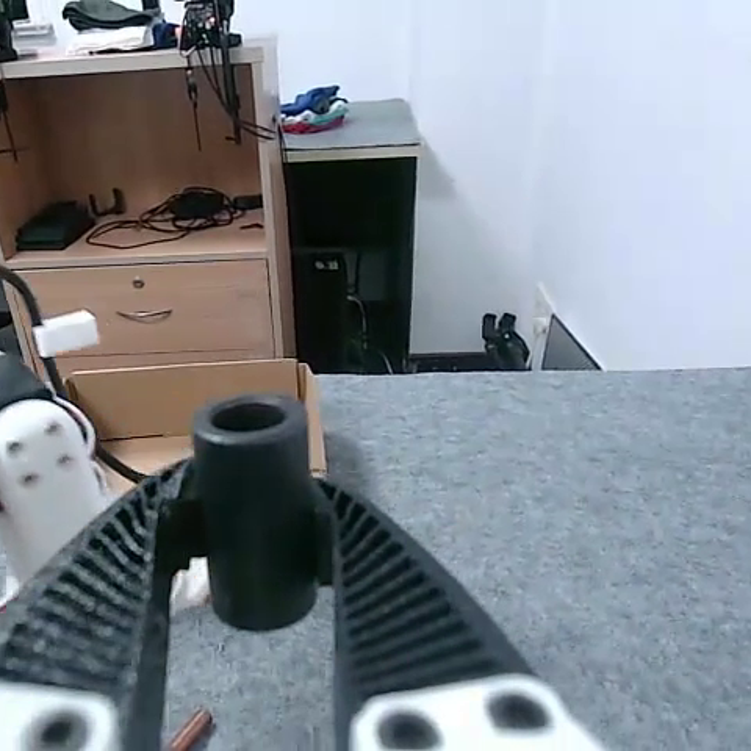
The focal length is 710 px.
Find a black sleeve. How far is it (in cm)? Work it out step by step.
Pixel: (251, 507)
Edges: (203, 523), (322, 501)
Size in pixels = √((322 - 203)² + (523 - 501)²) = 121 px
Physical size ≈ 2.1 cm
Depth = focal length · physical size / size in pixels = 710 · 2.1 / 121 = 12.3 cm
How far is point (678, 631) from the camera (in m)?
0.380
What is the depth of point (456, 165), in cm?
153.2
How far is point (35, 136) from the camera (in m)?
1.352
